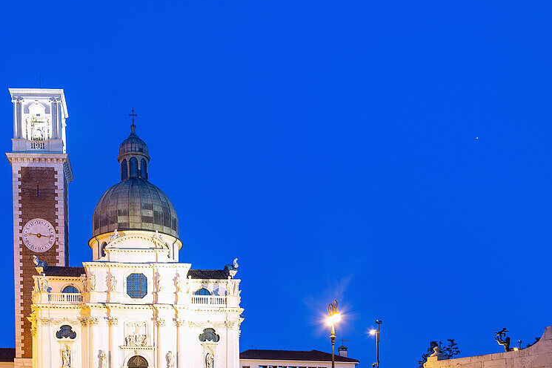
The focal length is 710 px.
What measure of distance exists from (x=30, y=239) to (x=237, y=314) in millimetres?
20969

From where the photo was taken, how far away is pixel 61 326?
5746 cm

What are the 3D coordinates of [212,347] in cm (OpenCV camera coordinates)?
(-532, 1360, 5885)

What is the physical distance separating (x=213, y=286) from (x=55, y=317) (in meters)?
13.2

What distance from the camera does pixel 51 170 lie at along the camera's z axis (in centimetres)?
6658

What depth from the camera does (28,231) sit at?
65.1 m

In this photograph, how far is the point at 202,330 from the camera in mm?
59357

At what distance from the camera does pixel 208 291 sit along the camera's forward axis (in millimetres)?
60540

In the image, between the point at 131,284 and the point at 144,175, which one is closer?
the point at 131,284

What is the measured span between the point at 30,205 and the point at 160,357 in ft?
65.3

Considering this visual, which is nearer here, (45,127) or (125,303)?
(125,303)

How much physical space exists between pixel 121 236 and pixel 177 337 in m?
11.2

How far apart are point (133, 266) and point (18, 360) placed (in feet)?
48.1

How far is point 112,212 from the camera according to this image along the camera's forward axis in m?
65.3

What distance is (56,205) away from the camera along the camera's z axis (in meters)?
65.9

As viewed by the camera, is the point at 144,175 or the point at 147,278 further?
the point at 144,175

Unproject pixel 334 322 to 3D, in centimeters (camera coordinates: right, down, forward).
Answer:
(271, 644, 3312)

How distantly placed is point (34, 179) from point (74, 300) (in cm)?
1401

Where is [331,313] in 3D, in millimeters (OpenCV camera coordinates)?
(2571, 6010, 33059)

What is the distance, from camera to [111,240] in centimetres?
6044

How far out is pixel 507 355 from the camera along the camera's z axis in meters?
27.0
